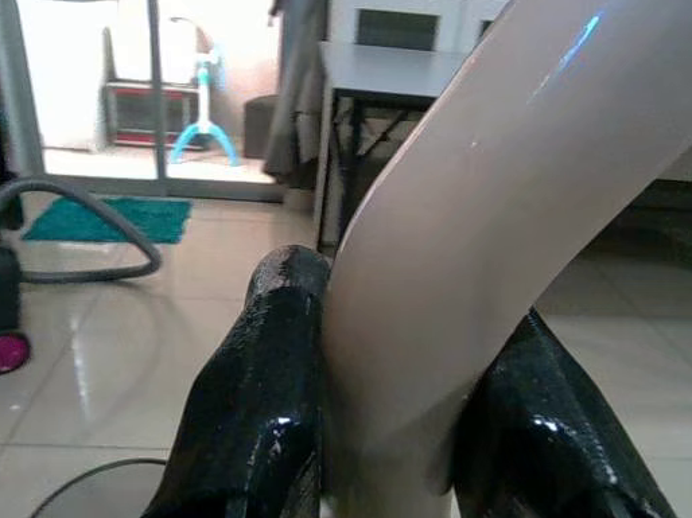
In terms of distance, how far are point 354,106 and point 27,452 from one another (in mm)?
811

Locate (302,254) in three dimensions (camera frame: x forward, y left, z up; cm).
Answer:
(7.9, 0.6, 0.1)

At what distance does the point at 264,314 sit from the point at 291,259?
0.59 inches

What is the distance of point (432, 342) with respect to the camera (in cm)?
6.1

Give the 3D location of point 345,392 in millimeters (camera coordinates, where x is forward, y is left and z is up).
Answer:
(66, 0, -16)

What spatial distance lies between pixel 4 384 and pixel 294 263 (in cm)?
121.9

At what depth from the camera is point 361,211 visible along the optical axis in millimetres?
63

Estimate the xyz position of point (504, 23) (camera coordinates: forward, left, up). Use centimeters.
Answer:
(6.0, -1.8, 2.6)

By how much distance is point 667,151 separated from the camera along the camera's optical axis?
6.3cm

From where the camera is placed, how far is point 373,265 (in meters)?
0.06

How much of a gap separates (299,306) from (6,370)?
4.066 ft

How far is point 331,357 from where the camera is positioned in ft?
0.22

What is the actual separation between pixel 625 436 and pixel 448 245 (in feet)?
0.09

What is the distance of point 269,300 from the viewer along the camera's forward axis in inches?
2.66

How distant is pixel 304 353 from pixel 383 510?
30 millimetres

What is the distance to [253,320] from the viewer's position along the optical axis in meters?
0.06

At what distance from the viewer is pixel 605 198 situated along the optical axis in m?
0.06

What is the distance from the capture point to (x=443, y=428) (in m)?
0.07
